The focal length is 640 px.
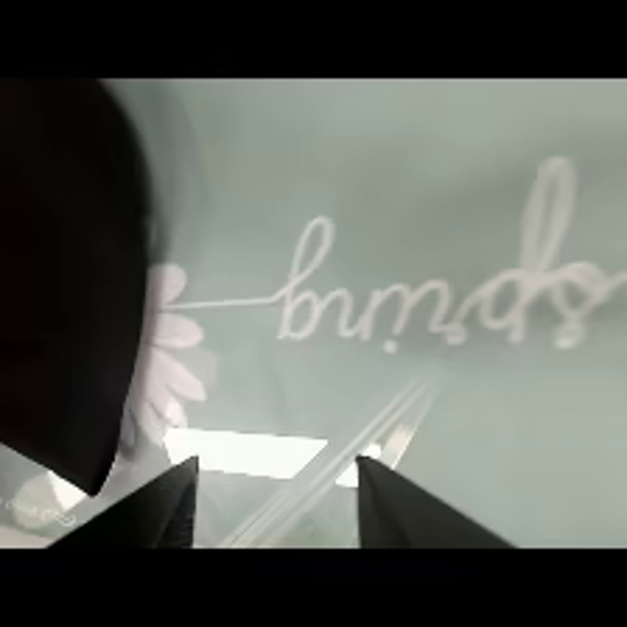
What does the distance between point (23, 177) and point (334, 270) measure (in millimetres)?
125

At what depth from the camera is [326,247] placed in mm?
196

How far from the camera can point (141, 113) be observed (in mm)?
219

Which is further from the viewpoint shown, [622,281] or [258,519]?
[258,519]

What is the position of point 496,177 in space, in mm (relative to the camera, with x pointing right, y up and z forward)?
(56, 42, 159)

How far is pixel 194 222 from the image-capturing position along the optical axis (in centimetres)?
22.2

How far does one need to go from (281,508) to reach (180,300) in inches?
3.61

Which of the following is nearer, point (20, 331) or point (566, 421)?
point (566, 421)

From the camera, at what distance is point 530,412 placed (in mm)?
179

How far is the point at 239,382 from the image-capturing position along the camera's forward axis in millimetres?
241

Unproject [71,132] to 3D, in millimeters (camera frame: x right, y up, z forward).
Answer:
(-72, 77, 229)

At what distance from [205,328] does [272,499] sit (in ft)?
0.24

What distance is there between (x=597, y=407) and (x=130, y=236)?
166 mm

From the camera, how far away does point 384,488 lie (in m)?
0.17

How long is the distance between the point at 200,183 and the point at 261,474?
4.52 inches

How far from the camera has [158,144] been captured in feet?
0.72

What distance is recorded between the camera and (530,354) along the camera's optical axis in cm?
17.2

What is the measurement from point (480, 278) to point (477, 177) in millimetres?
27

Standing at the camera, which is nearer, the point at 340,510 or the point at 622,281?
the point at 622,281

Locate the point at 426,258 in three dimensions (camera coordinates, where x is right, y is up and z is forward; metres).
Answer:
(0.043, 0.025, 0.178)

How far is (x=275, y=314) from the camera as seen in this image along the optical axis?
218mm
